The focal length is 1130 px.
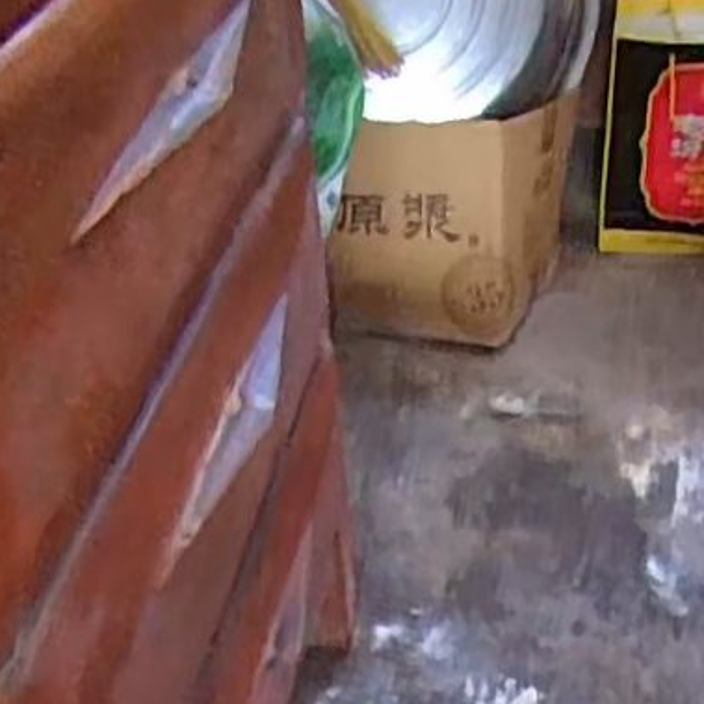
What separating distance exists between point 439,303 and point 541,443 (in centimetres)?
22.7

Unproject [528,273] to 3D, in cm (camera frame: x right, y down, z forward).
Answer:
(22.6, -10.0, 142.2)

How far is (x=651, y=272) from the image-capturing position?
1446mm

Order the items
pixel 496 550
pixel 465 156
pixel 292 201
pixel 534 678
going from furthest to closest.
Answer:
pixel 465 156, pixel 496 550, pixel 534 678, pixel 292 201

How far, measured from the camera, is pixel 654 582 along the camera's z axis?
1.058 metres

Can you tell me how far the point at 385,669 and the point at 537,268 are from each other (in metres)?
0.603

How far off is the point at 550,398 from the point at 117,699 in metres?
0.894

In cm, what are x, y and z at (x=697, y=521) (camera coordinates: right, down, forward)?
(34.7, 16.9, 110.6)

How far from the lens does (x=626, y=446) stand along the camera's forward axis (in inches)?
47.97

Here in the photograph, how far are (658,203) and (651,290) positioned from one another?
4.44 inches

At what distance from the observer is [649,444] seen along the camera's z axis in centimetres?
120.1

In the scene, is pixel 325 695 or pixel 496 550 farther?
pixel 496 550

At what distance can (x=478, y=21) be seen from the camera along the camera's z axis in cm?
135.8

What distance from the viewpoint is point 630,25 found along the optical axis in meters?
1.346

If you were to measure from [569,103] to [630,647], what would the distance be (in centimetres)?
66.2

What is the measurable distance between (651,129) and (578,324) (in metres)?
0.256

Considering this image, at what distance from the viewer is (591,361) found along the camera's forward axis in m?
1.353

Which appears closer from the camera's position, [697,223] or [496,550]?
[496,550]

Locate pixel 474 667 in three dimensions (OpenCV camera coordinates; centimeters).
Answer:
(11.1, 28.4, 101.0)

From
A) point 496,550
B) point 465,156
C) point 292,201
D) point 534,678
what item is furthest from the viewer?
point 465,156

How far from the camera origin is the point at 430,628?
3.417 feet

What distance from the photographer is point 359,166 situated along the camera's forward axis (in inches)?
50.72

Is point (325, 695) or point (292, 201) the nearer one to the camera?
point (292, 201)
